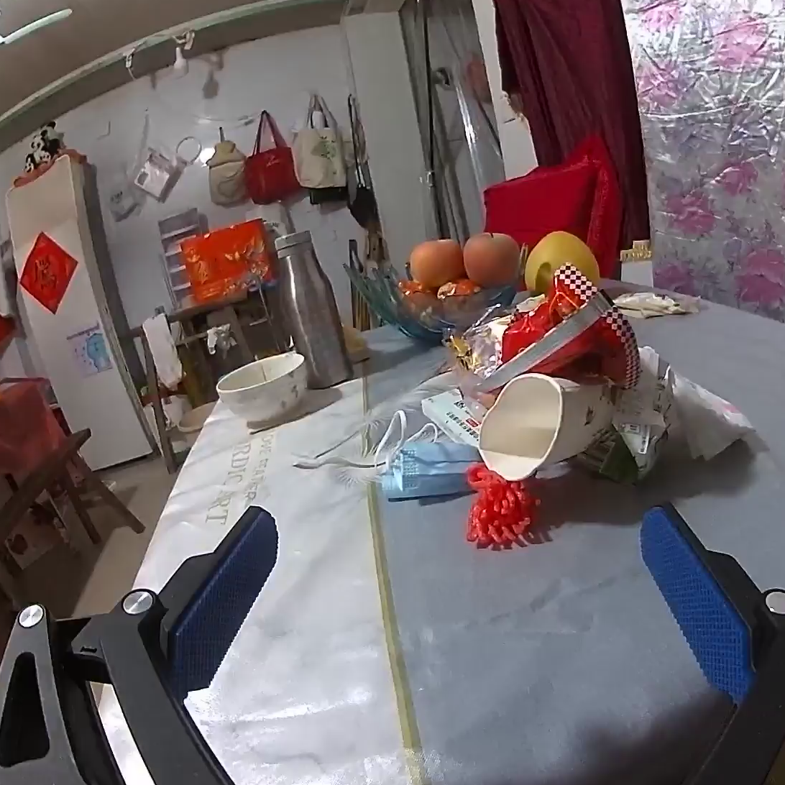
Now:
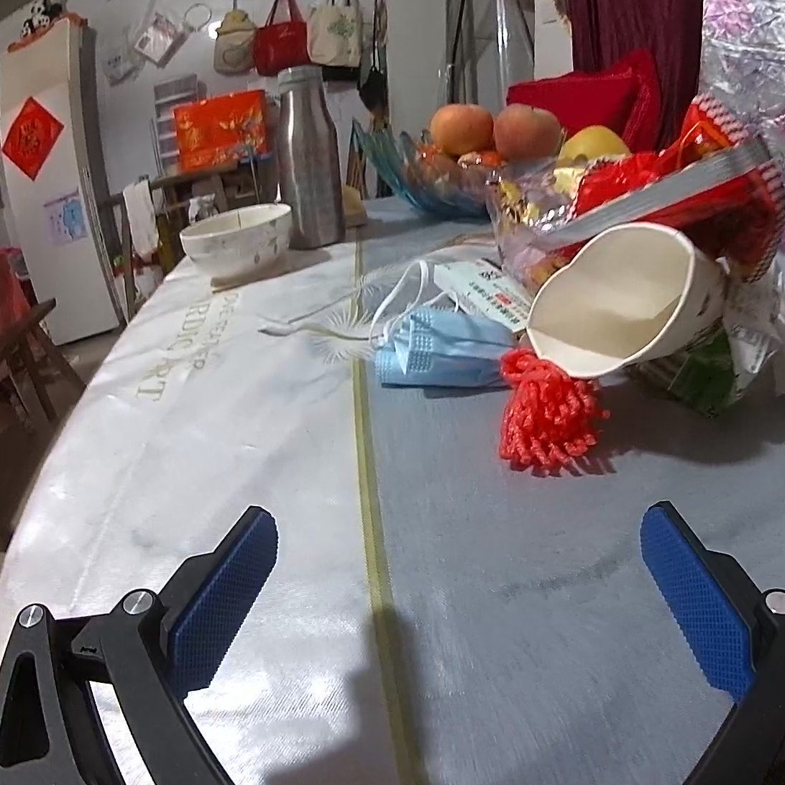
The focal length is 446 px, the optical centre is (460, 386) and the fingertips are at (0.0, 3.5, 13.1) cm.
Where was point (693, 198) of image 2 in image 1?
[562, 349]
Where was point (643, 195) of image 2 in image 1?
[537, 346]
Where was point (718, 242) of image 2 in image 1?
[598, 367]
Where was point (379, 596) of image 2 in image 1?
[391, 636]
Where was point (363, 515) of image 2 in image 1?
[379, 588]
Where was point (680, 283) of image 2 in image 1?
[557, 412]
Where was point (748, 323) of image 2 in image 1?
[632, 418]
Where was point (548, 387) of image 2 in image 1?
[492, 490]
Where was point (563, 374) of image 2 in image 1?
[502, 479]
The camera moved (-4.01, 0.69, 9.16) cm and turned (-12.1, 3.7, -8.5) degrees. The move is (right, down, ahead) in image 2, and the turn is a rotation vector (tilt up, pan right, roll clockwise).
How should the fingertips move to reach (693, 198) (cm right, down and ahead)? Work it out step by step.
In image 1: (562, 349)
Lens distortion: too large to triangulate
Depth ≈ 13.6 cm
Right of the camera ≈ 8.5 cm
Down from the camera ≈ -6.8 cm
From the fingertips = (right, down, depth) - fingertips = (8.5, -6.8, 13.6) - (0.0, 3.5, 13.1) = (8.5, -10.3, 0.5) cm
Between the fingers? no
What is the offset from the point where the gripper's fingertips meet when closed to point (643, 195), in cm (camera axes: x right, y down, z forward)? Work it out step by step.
In image 1: (537, 346)
Lens distortion: too large to triangulate
Depth ≈ 14.7 cm
Right of the camera ≈ 6.9 cm
Down from the camera ≈ -7.2 cm
From the fingertips = (right, down, depth) - fingertips = (6.9, -7.2, 14.7) - (0.0, 3.5, 13.1) = (6.9, -10.7, 1.6) cm
Between the fingers? no
